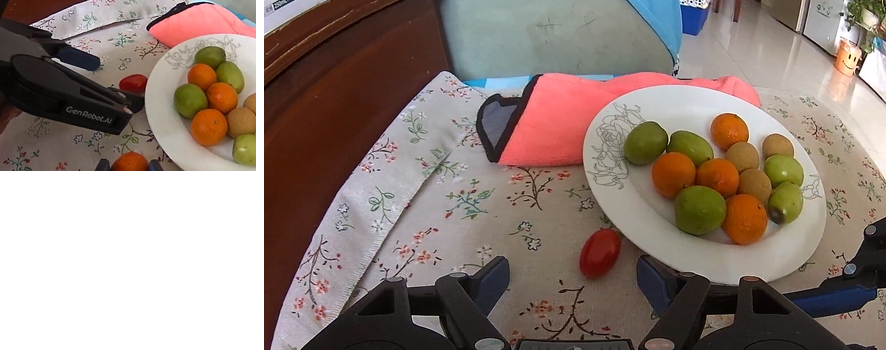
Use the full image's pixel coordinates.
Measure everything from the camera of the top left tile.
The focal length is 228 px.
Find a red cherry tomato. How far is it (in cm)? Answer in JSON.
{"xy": [133, 83], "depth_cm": 23.3}
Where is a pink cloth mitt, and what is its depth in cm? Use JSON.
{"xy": [207, 25], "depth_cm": 28.2}
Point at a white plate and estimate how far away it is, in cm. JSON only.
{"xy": [161, 101], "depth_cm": 21.6}
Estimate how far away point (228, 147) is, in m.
0.18
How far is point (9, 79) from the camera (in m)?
0.11
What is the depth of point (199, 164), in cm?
17.2
